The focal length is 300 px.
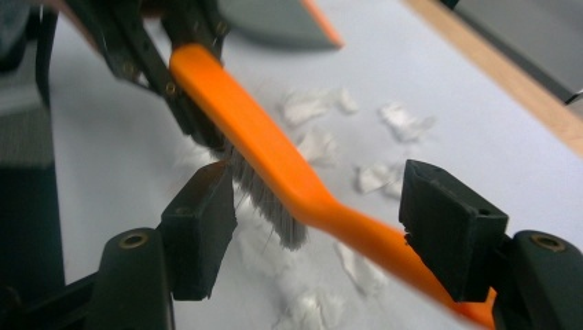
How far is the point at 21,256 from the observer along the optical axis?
8.41 inches

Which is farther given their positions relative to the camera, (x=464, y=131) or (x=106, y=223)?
(x=464, y=131)

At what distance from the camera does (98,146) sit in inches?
10.55

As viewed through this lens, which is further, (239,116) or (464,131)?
(464,131)

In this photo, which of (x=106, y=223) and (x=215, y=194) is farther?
(x=106, y=223)

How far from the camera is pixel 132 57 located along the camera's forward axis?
153 mm

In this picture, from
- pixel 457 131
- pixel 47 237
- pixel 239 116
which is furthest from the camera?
pixel 457 131

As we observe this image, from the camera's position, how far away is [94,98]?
0.30 metres

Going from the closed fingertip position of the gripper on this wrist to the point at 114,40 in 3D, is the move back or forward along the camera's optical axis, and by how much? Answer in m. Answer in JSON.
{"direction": "forward", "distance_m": 0.033}

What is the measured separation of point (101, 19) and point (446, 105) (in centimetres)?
34.8

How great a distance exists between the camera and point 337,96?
33.6cm

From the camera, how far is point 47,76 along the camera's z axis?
30.2cm

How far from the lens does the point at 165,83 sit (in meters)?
0.16

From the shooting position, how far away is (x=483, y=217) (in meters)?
0.07

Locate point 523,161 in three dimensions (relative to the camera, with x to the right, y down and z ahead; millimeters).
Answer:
(250, -3, 319)

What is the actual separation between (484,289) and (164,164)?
0.25 metres

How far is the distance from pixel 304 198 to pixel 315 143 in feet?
0.61

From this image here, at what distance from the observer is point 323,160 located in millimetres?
285

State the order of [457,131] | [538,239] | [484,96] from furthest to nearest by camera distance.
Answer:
[484,96]
[457,131]
[538,239]

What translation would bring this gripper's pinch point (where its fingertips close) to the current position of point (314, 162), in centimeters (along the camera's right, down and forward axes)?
(1.3, -0.8, 17.0)

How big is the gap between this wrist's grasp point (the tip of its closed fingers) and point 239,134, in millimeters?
42

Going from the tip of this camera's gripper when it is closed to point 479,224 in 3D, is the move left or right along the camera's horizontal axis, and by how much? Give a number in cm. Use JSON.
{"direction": "right", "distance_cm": 3.4}

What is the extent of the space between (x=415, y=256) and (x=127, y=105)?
0.989ft

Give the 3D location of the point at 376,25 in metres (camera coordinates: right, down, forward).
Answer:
(0.122, -0.200, 0.428)

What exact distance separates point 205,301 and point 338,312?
0.10 meters

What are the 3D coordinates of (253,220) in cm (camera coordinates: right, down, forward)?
(-3.0, 4.6, 24.4)

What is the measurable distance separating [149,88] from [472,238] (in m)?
0.16
